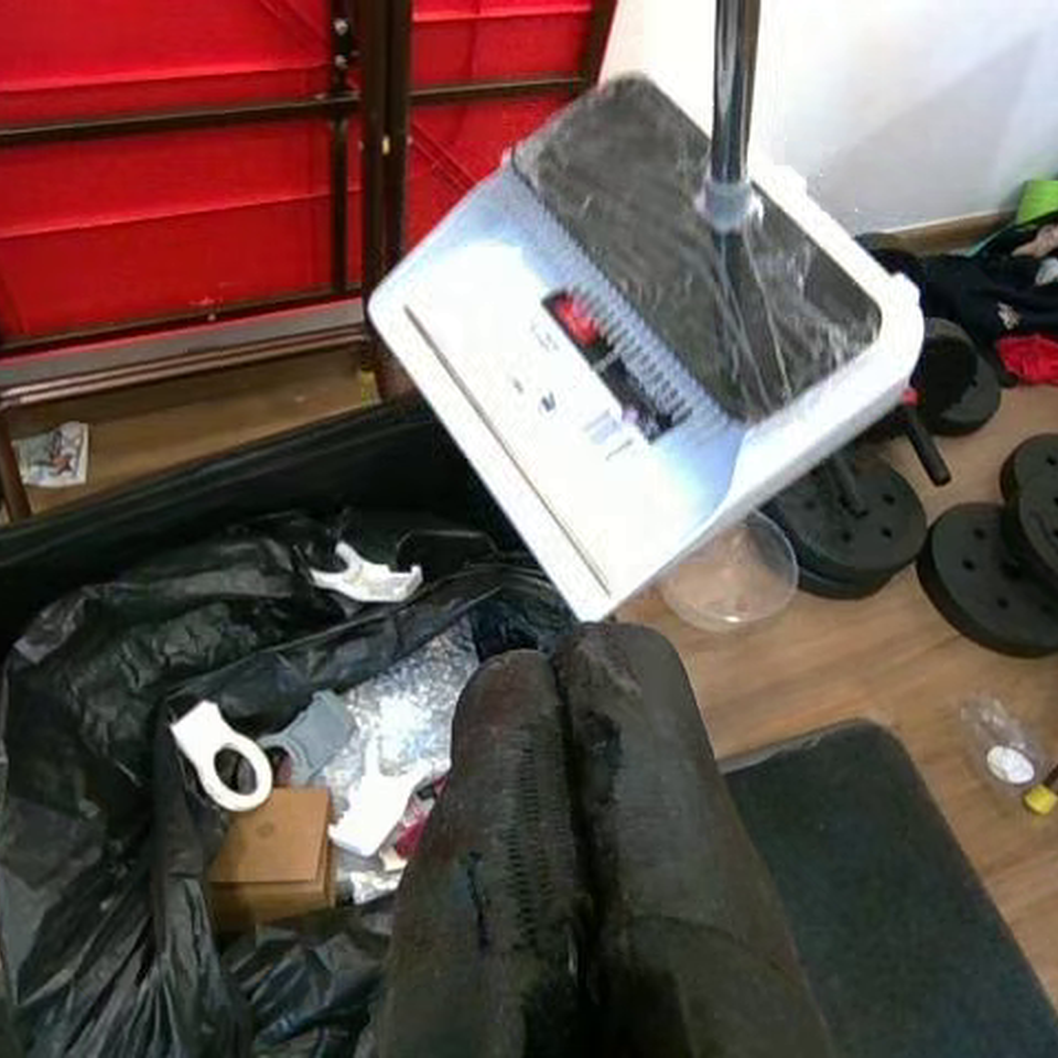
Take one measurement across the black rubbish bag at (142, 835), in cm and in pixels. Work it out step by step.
Actual size ≈ 43.4 cm
Endpoints: (13, 1008), (381, 516)
Size in pixels = √((381 − 13)² + (1008 − 516)²) = 614 px
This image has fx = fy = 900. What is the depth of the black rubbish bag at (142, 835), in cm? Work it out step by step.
Distance from the camera = focal length × actual size / size in pixels = 900 × 43.4 / 614 = 63.6 cm
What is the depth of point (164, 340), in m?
0.905
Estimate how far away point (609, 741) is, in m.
0.077
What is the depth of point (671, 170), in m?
0.556
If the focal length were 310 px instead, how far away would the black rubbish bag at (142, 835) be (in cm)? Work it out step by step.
Distance from the camera = focal length × actual size / size in pixels = 310 × 43.4 / 614 = 21.9 cm
